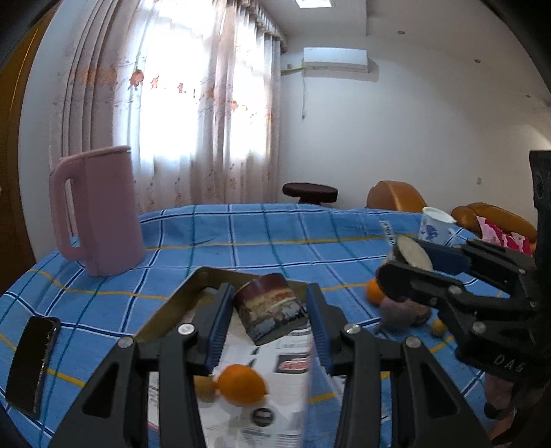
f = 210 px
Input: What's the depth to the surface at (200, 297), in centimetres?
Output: Roughly 25.7 cm.
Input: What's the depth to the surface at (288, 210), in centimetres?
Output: Roughly 47.5 cm.
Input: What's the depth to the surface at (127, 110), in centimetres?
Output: Roughly 70.5 cm.
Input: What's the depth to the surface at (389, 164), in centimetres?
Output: Roughly 214.3 cm.
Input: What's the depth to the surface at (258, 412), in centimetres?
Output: Roughly 12.8 cm.
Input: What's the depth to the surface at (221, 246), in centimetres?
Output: Roughly 40.2 cm.
